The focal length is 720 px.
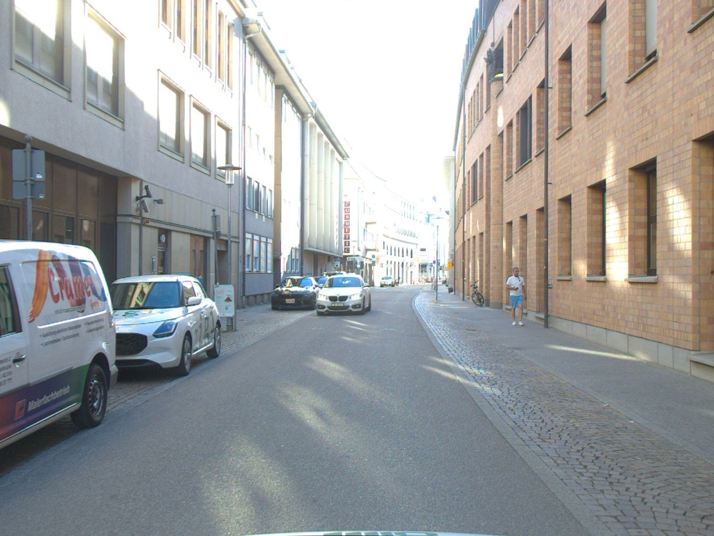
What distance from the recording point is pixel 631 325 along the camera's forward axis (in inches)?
566

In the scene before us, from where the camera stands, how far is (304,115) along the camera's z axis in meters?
47.6

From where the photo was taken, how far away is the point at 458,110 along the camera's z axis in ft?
167

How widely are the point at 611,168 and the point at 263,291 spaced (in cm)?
2235

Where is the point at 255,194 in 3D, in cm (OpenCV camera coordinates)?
(-473, -324, 3331)

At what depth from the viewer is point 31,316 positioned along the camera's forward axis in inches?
230

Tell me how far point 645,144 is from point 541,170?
9.35 metres

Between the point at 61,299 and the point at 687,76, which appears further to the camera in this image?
the point at 687,76

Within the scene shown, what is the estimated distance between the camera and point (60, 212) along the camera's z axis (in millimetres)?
15692

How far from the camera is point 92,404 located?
22.4 ft

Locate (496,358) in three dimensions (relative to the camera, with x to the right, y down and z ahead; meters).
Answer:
(2.58, 1.58, 13.36)

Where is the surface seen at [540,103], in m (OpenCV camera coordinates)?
(5.92, -5.05, 23.35)

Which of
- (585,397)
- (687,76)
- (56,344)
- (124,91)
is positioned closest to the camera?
(56,344)

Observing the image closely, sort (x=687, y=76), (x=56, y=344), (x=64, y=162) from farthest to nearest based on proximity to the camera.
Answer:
(x=64, y=162), (x=687, y=76), (x=56, y=344)

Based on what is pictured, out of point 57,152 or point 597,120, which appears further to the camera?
point 597,120

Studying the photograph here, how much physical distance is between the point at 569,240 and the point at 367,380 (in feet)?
39.8

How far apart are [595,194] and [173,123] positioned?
1317cm

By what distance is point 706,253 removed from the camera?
1137cm

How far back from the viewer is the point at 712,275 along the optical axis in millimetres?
11354

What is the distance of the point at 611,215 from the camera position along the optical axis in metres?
15.7

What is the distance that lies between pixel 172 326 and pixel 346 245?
69465 millimetres

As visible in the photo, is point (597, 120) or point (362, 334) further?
point (362, 334)

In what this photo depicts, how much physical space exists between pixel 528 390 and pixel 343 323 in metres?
11.8
